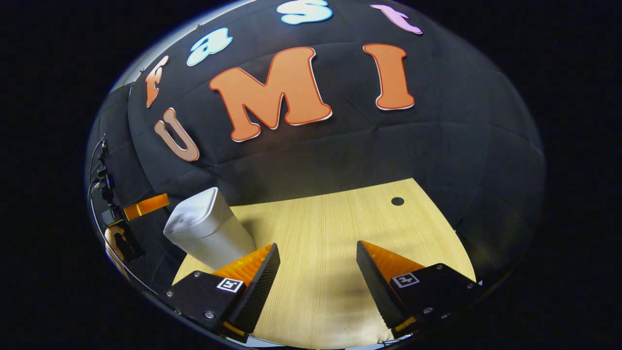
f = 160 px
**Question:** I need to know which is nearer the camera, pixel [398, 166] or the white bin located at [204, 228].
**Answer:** the white bin located at [204, 228]

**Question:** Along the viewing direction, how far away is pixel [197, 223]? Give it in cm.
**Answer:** 30.0 cm

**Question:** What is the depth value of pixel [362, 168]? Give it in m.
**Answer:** 0.628 m

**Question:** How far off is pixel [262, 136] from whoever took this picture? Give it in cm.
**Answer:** 52.9 cm

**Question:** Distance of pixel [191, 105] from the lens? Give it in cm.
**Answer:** 39.7 cm

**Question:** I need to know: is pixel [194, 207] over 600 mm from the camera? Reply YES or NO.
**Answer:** NO

